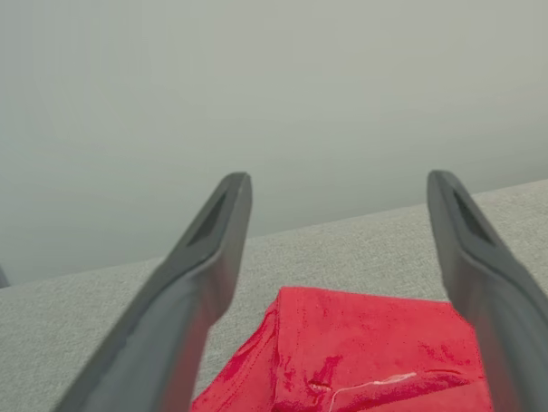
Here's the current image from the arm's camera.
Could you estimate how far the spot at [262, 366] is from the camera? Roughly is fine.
29 centimeters.
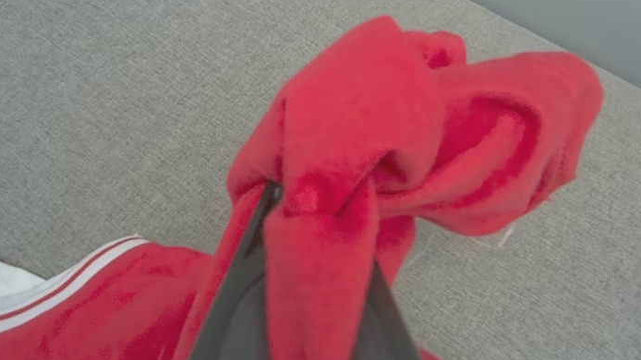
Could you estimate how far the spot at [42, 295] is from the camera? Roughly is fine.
19 centimeters.
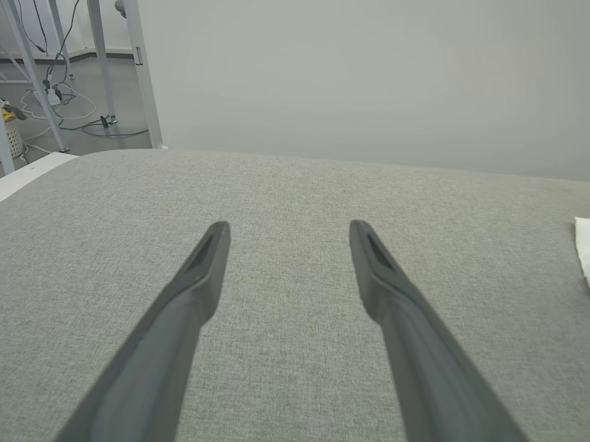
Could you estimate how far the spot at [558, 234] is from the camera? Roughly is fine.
31 centimeters.
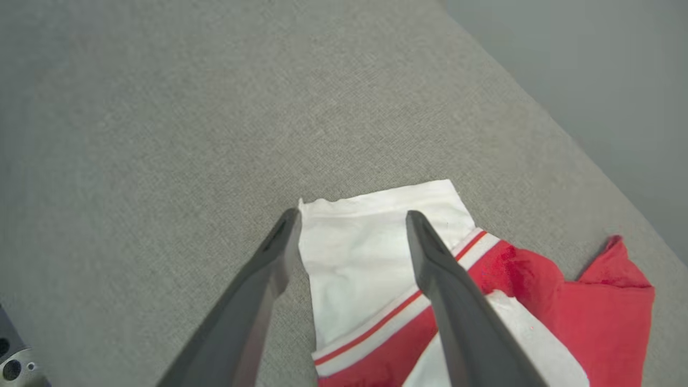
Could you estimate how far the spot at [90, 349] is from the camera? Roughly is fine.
18 centimeters.
